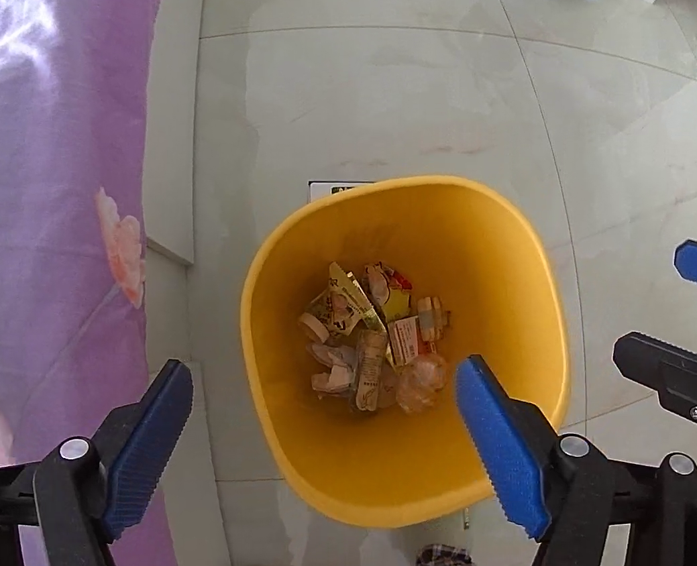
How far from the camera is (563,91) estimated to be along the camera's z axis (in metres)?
0.711

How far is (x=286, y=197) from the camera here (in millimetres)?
631

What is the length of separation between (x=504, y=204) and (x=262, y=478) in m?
0.535

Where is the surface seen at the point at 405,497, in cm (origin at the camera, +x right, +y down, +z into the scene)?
(4.0, 14.5, 25.0)

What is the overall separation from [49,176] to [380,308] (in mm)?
354

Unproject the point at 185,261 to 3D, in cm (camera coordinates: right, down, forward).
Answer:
(-23.5, -3.0, 56.4)

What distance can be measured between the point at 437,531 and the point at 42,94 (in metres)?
0.678

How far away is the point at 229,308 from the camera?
0.605 meters

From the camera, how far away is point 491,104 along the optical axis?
0.687 metres

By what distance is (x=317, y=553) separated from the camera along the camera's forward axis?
22.61 inches

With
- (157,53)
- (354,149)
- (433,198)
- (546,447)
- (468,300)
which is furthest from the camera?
(354,149)

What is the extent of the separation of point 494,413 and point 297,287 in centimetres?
31.6

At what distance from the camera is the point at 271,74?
649 millimetres

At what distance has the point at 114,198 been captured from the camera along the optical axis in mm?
210

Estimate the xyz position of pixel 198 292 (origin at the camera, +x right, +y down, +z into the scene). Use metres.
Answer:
(-0.228, 0.016, 0.601)

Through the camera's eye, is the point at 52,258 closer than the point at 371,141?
Yes

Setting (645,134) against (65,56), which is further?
(645,134)

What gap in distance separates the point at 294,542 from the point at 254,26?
91.8 centimetres

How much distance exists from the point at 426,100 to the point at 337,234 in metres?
0.473

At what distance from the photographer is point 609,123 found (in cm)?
71.7

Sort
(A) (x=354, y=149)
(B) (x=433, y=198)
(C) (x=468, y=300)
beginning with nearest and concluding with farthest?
(B) (x=433, y=198)
(C) (x=468, y=300)
(A) (x=354, y=149)

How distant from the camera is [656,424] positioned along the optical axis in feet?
2.167

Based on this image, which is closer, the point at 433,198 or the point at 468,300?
the point at 433,198
